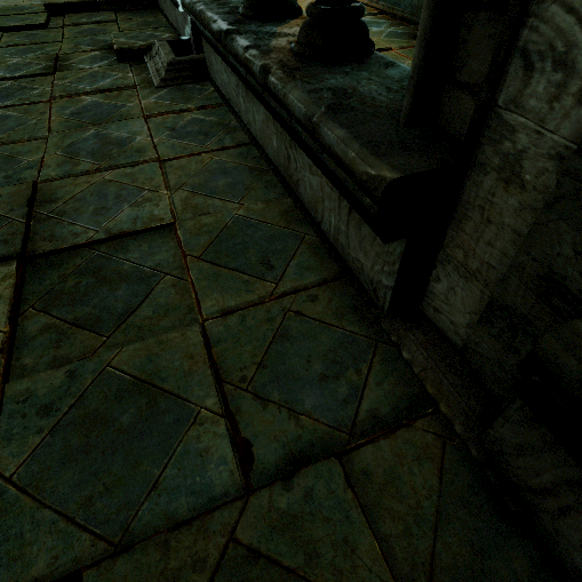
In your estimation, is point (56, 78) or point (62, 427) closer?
point (62, 427)

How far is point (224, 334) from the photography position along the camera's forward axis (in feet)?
5.42

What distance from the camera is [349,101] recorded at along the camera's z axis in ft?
4.69

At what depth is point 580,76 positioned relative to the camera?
715 millimetres

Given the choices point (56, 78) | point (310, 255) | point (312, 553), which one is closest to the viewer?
point (312, 553)

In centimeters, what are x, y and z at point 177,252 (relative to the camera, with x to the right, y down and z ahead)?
(-63, -23, 204)

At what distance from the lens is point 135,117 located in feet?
10.4

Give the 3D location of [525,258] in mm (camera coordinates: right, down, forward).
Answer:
(637, -91, 984)

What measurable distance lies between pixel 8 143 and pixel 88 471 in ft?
9.59

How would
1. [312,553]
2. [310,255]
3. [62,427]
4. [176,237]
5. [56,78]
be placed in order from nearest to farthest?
[312,553]
[62,427]
[310,255]
[176,237]
[56,78]

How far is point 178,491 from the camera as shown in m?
1.23

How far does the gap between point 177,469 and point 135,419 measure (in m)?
0.26

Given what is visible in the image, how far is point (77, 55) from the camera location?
439 centimetres

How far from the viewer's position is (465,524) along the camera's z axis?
114 centimetres

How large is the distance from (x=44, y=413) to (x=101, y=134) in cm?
238

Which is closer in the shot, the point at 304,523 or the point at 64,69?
the point at 304,523

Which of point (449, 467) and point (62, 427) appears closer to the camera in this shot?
point (449, 467)

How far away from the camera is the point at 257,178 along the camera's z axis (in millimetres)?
2487

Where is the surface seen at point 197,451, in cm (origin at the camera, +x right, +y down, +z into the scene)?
(-32, 54, 131)

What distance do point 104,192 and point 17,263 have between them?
70 centimetres

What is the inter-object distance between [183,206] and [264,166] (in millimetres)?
688

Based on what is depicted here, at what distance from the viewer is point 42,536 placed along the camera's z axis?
45.5 inches

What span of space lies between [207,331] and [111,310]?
0.51 m
